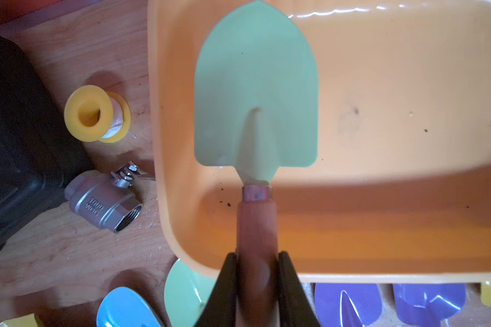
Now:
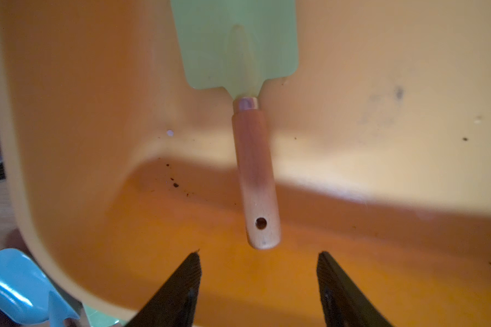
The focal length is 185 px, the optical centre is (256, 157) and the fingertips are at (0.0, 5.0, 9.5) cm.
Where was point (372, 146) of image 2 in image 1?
[351, 146]
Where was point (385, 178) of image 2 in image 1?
[369, 164]
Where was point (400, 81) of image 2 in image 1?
[354, 103]
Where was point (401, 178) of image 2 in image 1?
[380, 160]
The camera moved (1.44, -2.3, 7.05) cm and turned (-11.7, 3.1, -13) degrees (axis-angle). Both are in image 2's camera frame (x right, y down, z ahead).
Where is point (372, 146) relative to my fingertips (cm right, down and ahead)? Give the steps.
Match in image 1: (351, 146)
Lens distortion: small
Without the rotation = (351, 146) rotated by (11.7, -3.1, 13) degrees = (345, 129)
Disparity in x = 345 - 372 = -27 px
Pixels from centre = 345 - 256 = 89 px
Depth = (focal length * move right - pixels from centre * move ahead) / disparity = (185 * 1.44 - 89 * 7.05) / (-27) = (266.4 - 627.45) / (-27) = -361.05 / (-27) = 13.4 cm
Right of the camera = (x - centre x) * depth / focal length = (372 - 256) * 13.4 / 185 = 8.4 cm
Down from the camera = (y - centre y) * depth / focal length = (146 - 157) * 13.4 / 185 = -0.8 cm
Offset = (right, down, depth) - fingertips = (8.4, -0.8, 13.4) - (0.0, 5.0, 9.5) = (8.4, -5.8, 3.9) cm
If I closed now, would that point be between the fingertips? no
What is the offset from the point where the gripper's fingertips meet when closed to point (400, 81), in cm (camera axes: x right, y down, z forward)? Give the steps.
Match in image 1: (354, 103)
Lens distortion: small
Without the rotation = (354, 103) rotated by (11.7, -3.1, 13) degrees = (362, 86)
Disparity in x = 362 - 400 = -38 px
Pixels from centre = 362 - 256 = 106 px
Depth = (focal length * move right - pixels from centre * move ahead) / disparity = (185 * 1.44 - 106 * 7.05) / (-38) = (266.4 - 747.3) / (-38) = -480.9 / (-38) = 12.7 cm
Right of the camera ≈ 9.9 cm
Down from the camera ≈ -4.9 cm
Offset = (right, down, depth) - fingertips = (9.9, -4.9, 12.7) - (0.0, 5.0, 9.5) = (9.9, -9.9, 3.2) cm
If I closed now, would that point be between the fingertips? no
